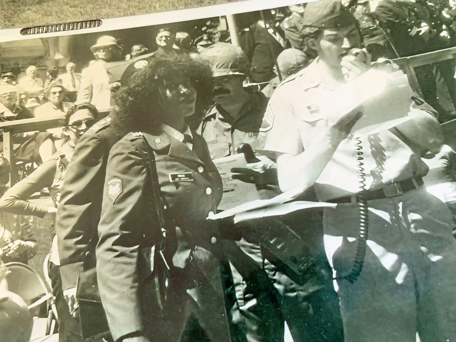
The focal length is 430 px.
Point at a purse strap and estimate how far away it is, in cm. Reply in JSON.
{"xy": [156, 197], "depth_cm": 152.8}
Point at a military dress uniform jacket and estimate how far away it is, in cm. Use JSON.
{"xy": [83, 201], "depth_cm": 154.5}
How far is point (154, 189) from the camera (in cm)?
153.5
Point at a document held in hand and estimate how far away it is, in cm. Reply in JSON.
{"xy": [372, 101], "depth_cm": 155.1}
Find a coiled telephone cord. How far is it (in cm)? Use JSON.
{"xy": [361, 218], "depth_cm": 146.5}
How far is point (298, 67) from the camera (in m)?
1.62
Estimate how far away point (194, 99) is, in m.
1.62
